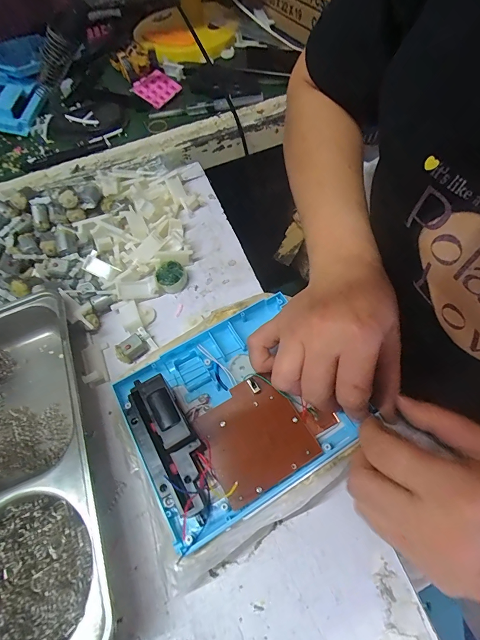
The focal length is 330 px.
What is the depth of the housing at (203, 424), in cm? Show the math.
Opposite edges: (168, 526), (354, 422)
Physical size ≈ 15.8 cm
Apparent size = √((354 − 168)² + (526 − 422)²) = 213 px
Depth = focal length × physical size / apparent size = 330 × 15.8 / 213 = 24.5 cm
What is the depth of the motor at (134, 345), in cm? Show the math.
Opposite edges: (117, 358), (151, 335)
Physical size ≈ 3.9 cm
Apparent size = √((151 − 117)² + (358 − 335)²) = 41 px
Depth = focal length × physical size / apparent size = 330 × 3.9 / 41 = 31.4 cm
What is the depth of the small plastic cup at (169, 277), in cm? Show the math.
Opposite edges: (155, 276), (188, 276)
Physical size ≈ 3.6 cm
Apparent size = 188 − 155 = 33 px
Depth = focal length × physical size / apparent size = 330 × 3.6 / 33 = 36.0 cm
